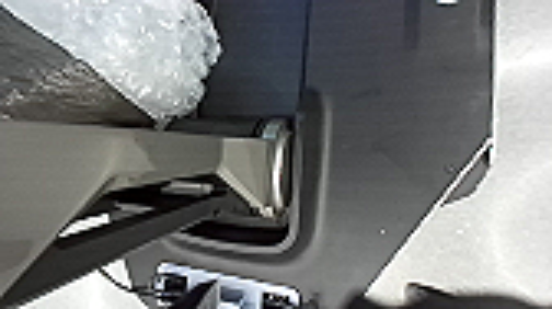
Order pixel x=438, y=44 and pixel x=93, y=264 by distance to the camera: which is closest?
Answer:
Pixel x=93, y=264 sits closer.
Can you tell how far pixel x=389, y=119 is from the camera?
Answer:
Roughly 359mm.
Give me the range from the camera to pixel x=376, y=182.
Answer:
356mm or so.
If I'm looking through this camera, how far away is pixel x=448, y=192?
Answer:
338mm from the camera.
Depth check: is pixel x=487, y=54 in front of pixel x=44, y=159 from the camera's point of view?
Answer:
no
